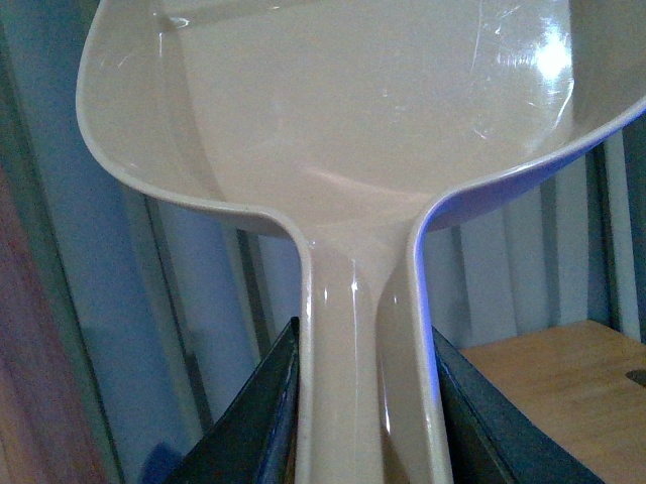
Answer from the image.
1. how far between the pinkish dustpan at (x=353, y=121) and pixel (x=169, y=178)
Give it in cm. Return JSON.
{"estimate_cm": 8.4}
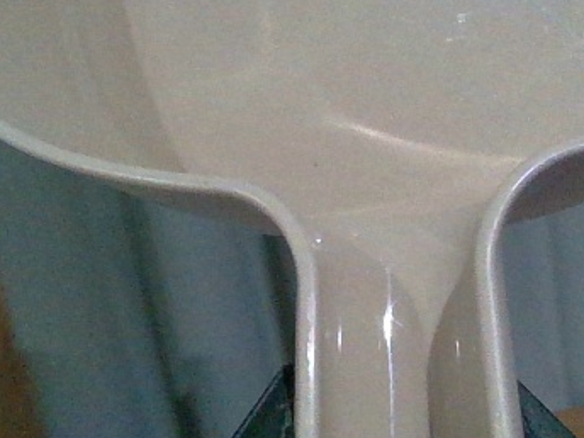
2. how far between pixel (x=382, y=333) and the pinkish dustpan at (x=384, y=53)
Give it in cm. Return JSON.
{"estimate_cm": 10.6}
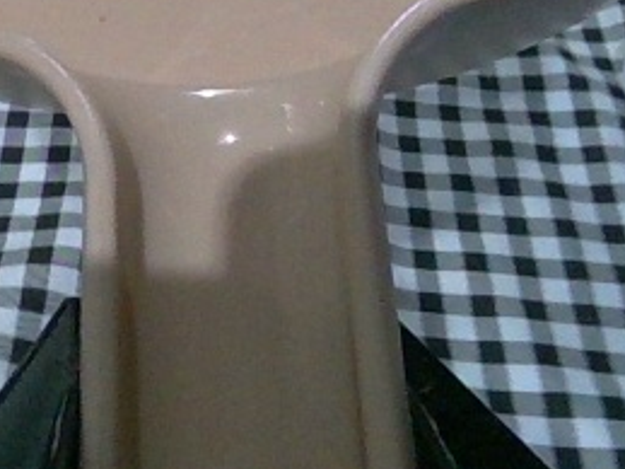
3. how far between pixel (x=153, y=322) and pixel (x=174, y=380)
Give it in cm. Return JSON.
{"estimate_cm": 0.6}
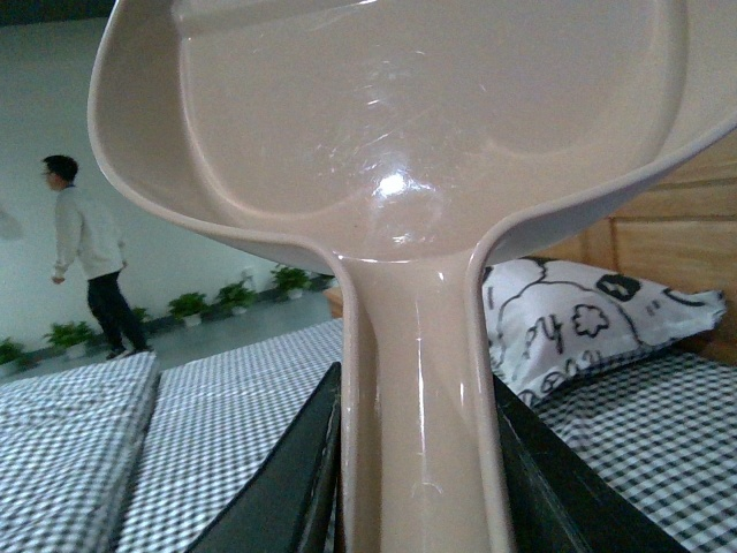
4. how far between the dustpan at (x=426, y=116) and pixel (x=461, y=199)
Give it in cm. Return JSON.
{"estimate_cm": 3.8}
